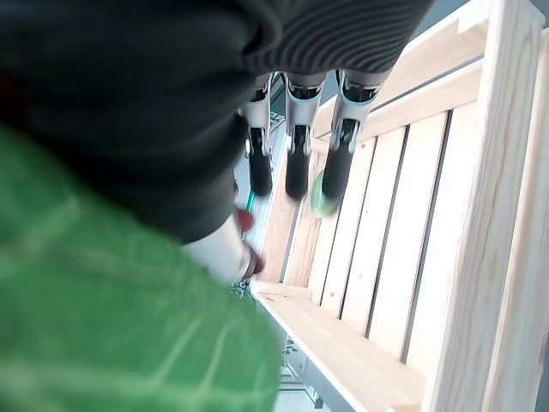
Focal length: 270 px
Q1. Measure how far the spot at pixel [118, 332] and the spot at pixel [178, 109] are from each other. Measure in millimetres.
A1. 58mm

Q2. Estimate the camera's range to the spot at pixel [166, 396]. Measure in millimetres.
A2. 75mm

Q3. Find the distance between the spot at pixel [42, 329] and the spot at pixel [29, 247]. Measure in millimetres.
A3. 19mm

